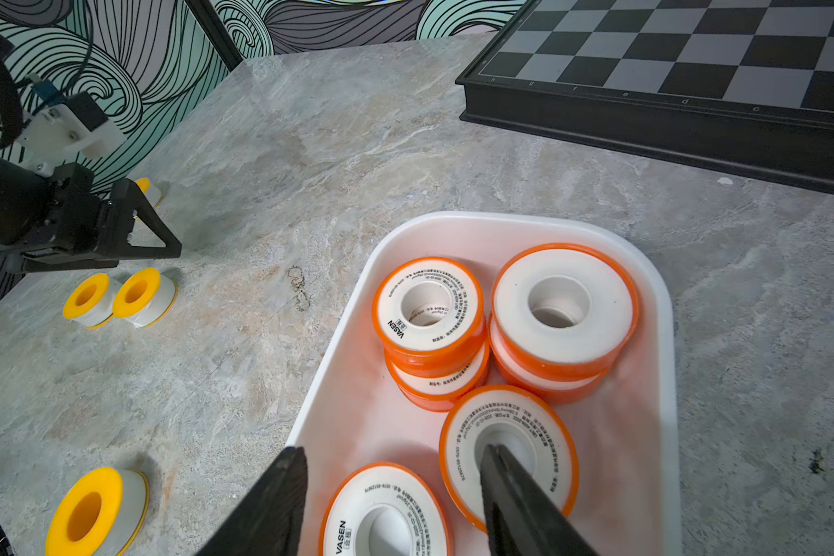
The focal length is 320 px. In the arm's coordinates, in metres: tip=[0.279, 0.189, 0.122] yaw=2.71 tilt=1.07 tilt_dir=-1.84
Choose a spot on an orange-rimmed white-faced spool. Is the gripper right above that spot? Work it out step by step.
Orange-rimmed white-faced spool: at (385, 525)
Spot straight below the gripper: (439, 482)
Gap right in the picture ~ -0.035 m
Gap up in the picture ~ -0.019 m
Picture right, in the arm's axes = (cos(yaw), sin(yaw)) = (cos(2.71), sin(2.71)) = (-0.908, 0.418)
Picture up, in the arm's axes = (-sin(yaw), cos(yaw)) = (-0.418, -0.908)
Move = gap right * picture right + gap up * picture up = -0.035 * (-0.908, 0.418) + (-0.019) * (-0.418, -0.908) = (0.040, 0.003) m
New position = tip + move = (0.279, 0.189) + (0.040, 0.003) = (0.319, 0.192) m
Distance to move = sqrt(0.040**2 + 0.003**2) = 0.040 m
Lined up (within 0.02 m)? 0.040 >= 0.02, so no
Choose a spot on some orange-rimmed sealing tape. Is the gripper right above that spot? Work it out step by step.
Orange-rimmed sealing tape: at (565, 309)
Spot straight below the gripper: (439, 482)
Gap right in the picture ~ 0.082 m
Gap up in the picture ~ 0.081 m
Picture right, in the arm's axes = (cos(yaw), sin(yaw)) = (cos(2.71), sin(2.71)) = (-0.908, 0.418)
Picture up, in the arm's axes = (-sin(yaw), cos(yaw)) = (-0.418, -0.908)
Move = gap right * picture right + gap up * picture up = 0.082 * (-0.908, 0.418) + 0.081 * (-0.418, -0.908) = (-0.108, -0.039) m
New position = tip + move = (0.279, 0.189) + (-0.108, -0.039) = (0.171, 0.150) m
Distance to move = sqrt((-0.108)**2 + (-0.039)**2) = 0.115 m
Lined up (within 0.02 m)? 0.115 >= 0.02, so no
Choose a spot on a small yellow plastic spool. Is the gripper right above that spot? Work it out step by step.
Small yellow plastic spool: at (101, 514)
Spot straight below the gripper: (439, 482)
Gap right in the picture ~ -0.243 m
Gap up in the picture ~ -0.016 m
Picture right, in the arm's axes = (cos(yaw), sin(yaw)) = (cos(2.71), sin(2.71)) = (-0.908, 0.418)
Picture up, in the arm's axes = (-sin(yaw), cos(yaw)) = (-0.418, -0.908)
Move = gap right * picture right + gap up * picture up = -0.243 * (-0.908, 0.418) + (-0.016) * (-0.418, -0.908) = (0.227, -0.087) m
New position = tip + move = (0.279, 0.189) + (0.227, -0.087) = (0.506, 0.102) m
Distance to move = sqrt(0.227**2 + (-0.087)**2) = 0.243 m
Lined up (within 0.02 m)? 0.243 >= 0.02, so no
